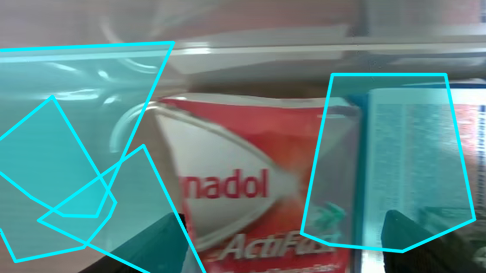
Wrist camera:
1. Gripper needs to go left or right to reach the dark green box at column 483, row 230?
right
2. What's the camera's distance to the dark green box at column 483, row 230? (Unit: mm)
85 millimetres
